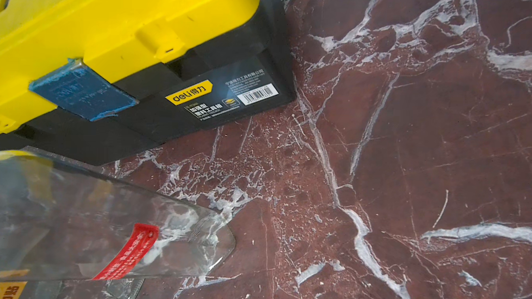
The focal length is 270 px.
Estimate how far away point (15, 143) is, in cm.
30.2
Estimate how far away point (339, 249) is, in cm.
25.7
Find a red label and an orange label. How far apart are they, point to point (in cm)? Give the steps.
Red label: at (144, 237), depth ~ 18.7 cm
Orange label: at (4, 293), depth ~ 20.9 cm
Gap in the image plane ~ 13.0 cm
Depth gap = 20.9 - 18.7 = 2.2 cm
Total distance = sqrt(gap in the image plane**2 + depth gap**2) = sqrt(13.0**2 + 2.2**2) = 13.2 cm
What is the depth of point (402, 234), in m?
0.24
